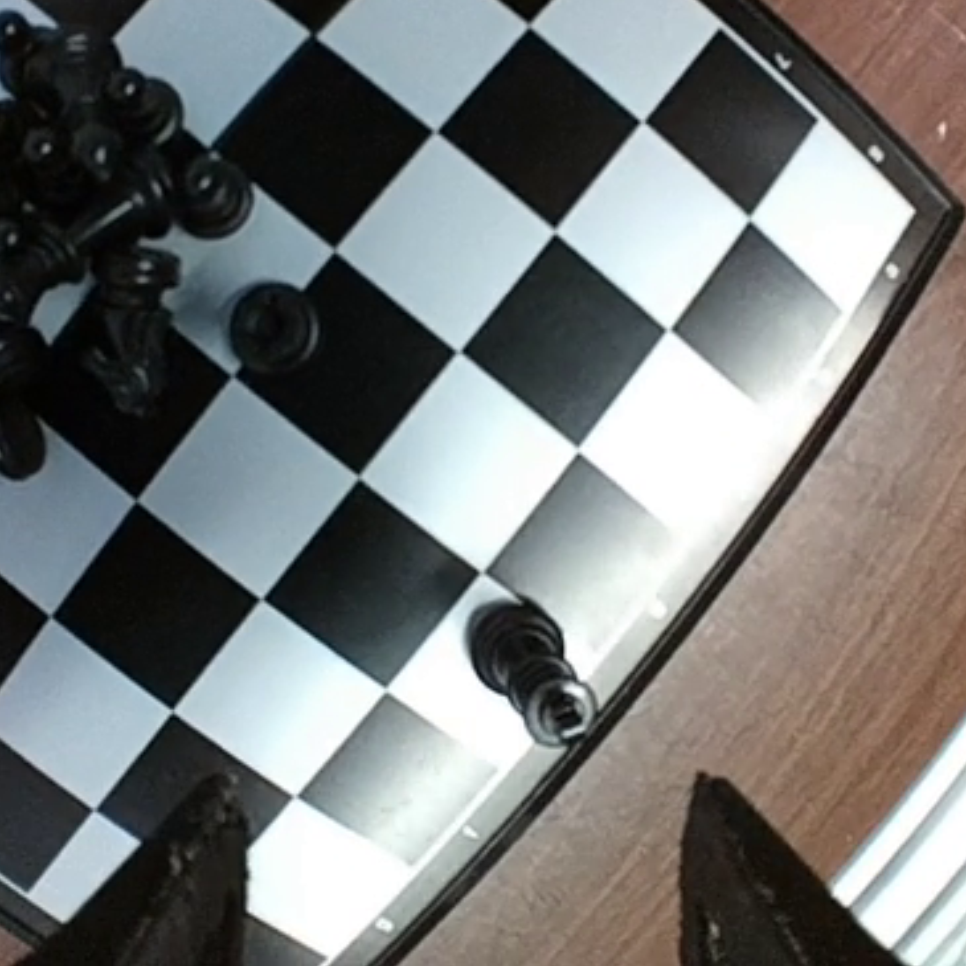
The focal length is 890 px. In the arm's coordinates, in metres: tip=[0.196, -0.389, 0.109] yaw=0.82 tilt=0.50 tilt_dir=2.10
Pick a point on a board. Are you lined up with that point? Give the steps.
Board: pixel (461, 46)
Where the gripper would land: (405, 643)
Offset right in the image ≈ 0.011 m
Offset up in the image ≈ 0.122 m
Image right, in the arm's axes = (cos(yaw), sin(yaw)) = (cos(0.82), sin(0.82)) = (0.682, 0.731)
Image up, in the arm's axes = (-sin(yaw), cos(yaw)) = (-0.731, 0.682)
Move = offset right × image right + offset up × image up = 0.011 × (0.682, 0.731) + 0.122 × (-0.731, 0.682) = (-0.082, 0.091) m
Target = tip + move = (0.196, -0.389) + (-0.082, 0.091) = (0.114, -0.298) m
Length of the move = √((-0.082)² + 0.091²) = 0.122 m
Lined up (within 0.02 m)? 0.122 ≥ 0.02, so no
